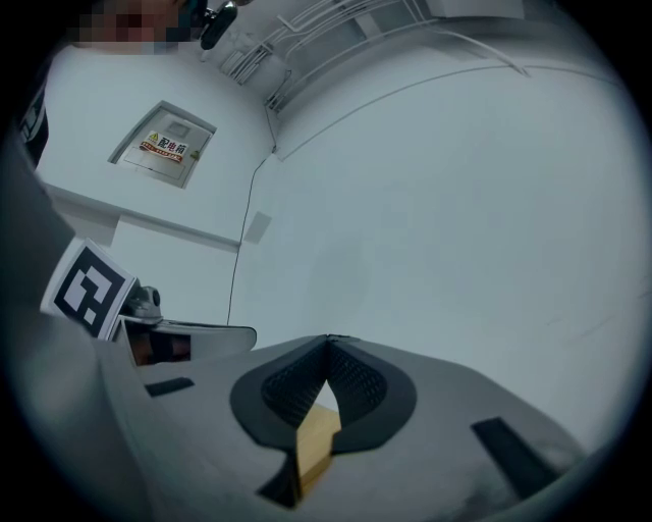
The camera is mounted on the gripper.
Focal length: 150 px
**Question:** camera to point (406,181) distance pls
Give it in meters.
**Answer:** 0.418

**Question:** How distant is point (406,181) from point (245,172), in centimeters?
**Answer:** 93.7

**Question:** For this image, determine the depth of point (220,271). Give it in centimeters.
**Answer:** 74.4

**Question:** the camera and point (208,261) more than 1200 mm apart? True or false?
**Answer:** false

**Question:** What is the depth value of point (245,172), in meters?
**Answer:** 0.841

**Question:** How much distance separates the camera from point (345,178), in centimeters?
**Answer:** 56.8

